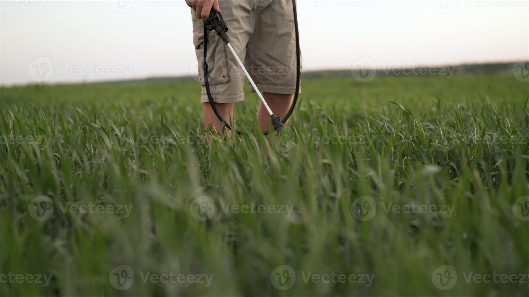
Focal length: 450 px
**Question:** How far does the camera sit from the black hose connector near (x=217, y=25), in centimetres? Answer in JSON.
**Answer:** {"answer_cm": 162.5}

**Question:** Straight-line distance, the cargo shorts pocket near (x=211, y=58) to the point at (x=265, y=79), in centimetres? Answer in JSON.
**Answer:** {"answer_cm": 28.0}

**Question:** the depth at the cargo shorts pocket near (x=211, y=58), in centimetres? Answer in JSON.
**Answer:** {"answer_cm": 175.7}

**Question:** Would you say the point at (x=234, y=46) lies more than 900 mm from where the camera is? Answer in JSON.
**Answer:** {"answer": true}

